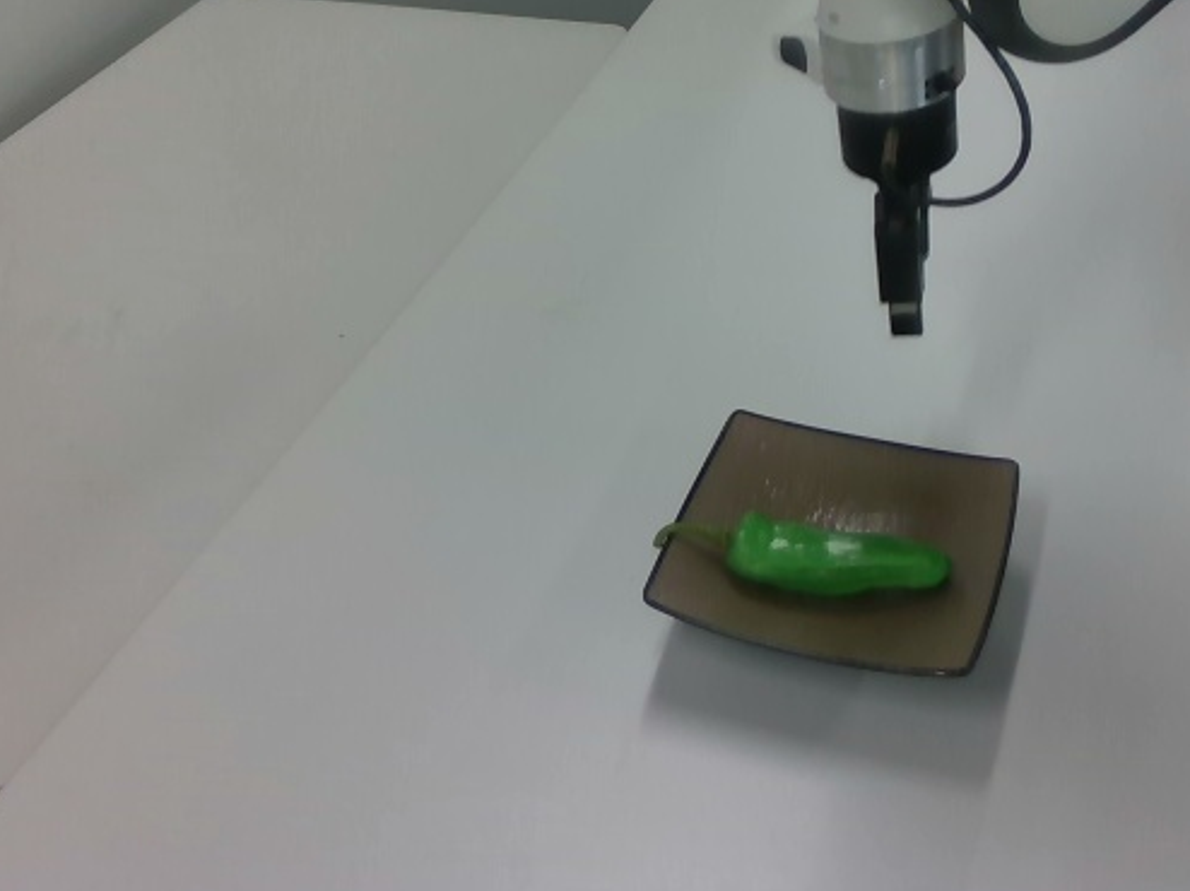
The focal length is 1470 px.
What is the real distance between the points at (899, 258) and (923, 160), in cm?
6.4
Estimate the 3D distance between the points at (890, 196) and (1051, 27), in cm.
19.4
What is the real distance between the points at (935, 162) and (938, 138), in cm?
1.6
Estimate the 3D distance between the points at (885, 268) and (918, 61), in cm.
13.5
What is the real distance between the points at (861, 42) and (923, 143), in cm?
8.3
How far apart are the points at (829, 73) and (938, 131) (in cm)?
7.8
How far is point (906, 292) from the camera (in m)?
0.946
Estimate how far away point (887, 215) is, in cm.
94.7
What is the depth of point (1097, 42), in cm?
77.7
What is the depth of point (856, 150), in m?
0.937
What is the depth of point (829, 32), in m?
0.893
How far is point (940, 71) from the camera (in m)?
0.887
